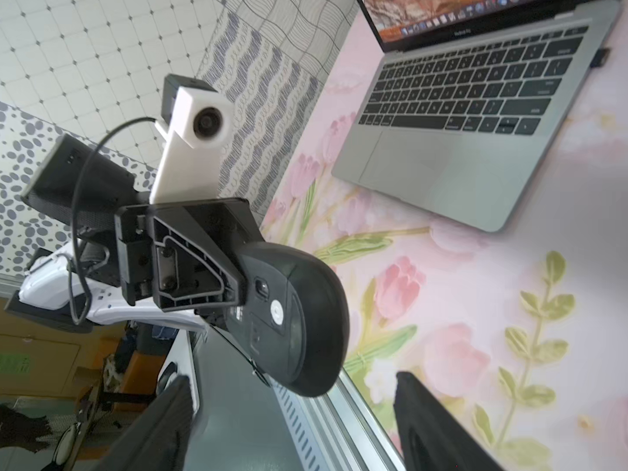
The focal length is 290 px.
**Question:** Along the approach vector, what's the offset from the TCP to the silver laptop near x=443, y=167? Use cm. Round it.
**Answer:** 28 centimetres.

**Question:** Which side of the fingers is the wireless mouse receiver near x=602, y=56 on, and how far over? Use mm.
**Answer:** Right: 267 millimetres.

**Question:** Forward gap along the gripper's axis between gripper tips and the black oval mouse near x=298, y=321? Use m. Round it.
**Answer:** 0.03 metres.

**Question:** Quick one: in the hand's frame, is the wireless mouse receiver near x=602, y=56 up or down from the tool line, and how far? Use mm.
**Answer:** Up: 95 millimetres.

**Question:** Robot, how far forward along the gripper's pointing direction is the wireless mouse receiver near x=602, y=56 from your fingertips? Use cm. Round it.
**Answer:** 23 centimetres.

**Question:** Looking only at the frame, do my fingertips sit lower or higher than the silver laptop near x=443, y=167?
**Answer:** Lower.

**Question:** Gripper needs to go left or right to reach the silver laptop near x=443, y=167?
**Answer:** Right.

